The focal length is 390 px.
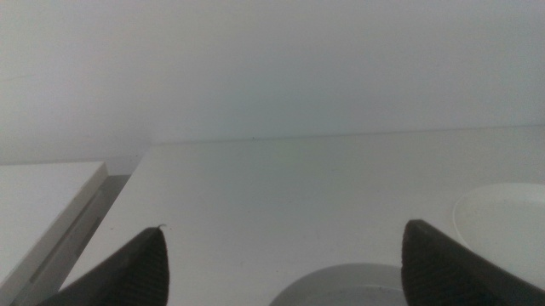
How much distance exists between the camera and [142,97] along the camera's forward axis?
24.03 inches

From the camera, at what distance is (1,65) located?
0.588 m

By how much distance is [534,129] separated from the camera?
2.024 feet

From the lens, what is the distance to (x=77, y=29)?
565mm

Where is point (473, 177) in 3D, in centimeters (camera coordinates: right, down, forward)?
(25.9, 3.1, 50.0)

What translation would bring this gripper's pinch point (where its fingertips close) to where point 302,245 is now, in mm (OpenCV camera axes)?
(27, 64, 278)

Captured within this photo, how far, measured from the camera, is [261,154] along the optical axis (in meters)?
0.589

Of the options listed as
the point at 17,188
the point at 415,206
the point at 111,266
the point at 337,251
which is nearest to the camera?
the point at 111,266

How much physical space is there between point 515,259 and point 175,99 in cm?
49.0

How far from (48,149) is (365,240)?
54.4 centimetres

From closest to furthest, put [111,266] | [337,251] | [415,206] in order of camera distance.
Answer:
[111,266], [337,251], [415,206]

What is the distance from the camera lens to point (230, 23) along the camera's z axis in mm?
560

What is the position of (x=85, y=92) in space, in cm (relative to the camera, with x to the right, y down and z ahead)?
(-29.2, -9.6, 60.8)

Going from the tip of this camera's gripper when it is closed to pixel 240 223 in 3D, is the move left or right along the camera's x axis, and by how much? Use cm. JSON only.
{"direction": "left", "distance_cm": 4.0}

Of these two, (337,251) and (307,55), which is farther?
(307,55)

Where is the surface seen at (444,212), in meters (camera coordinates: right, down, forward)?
(0.194, 0.066, 0.434)

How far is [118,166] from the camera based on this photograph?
26.19 inches

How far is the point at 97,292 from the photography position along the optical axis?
0.081 metres

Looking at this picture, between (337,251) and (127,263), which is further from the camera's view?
(337,251)

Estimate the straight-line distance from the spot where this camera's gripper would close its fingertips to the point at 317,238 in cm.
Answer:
29.5

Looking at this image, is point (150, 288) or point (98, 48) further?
point (98, 48)

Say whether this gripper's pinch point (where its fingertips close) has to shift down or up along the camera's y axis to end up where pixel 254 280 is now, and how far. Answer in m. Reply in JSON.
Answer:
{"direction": "down", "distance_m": 0.087}

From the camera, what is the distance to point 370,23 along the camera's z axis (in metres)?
0.558

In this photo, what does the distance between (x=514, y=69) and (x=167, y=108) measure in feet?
1.771

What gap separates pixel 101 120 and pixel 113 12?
173 millimetres

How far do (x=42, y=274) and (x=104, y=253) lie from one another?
0.092 meters

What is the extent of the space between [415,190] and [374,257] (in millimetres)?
141
